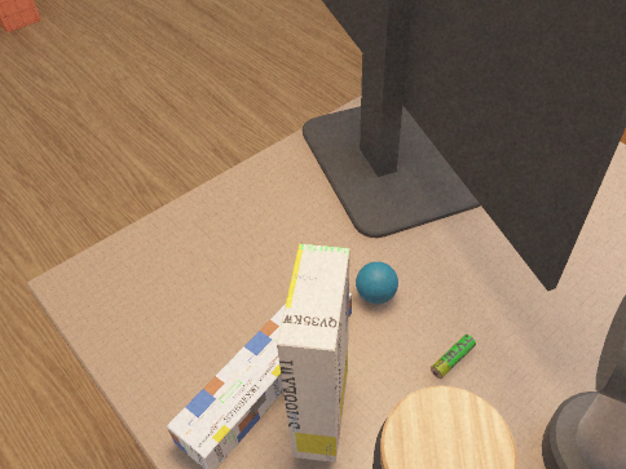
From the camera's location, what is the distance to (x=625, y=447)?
1.407 ft

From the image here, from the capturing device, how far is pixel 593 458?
1.526 ft

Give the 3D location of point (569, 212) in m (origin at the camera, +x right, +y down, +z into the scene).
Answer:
(0.186, -0.016, 0.435)

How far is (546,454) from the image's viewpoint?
50.0 cm

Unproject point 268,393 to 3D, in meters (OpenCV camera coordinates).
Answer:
(-0.038, 0.136, 0.535)

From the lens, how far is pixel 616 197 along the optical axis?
2.320ft

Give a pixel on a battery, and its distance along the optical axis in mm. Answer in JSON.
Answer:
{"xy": [453, 355], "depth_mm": 564}

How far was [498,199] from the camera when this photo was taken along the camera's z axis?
526 millimetres

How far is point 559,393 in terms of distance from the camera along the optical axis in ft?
1.80

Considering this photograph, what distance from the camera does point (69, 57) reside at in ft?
7.49

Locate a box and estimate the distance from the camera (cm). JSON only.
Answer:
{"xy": [316, 350], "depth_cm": 38.5}

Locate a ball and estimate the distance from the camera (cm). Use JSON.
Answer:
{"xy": [377, 283], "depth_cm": 59.1}

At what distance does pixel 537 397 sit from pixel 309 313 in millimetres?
270

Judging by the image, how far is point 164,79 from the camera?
2.18 meters
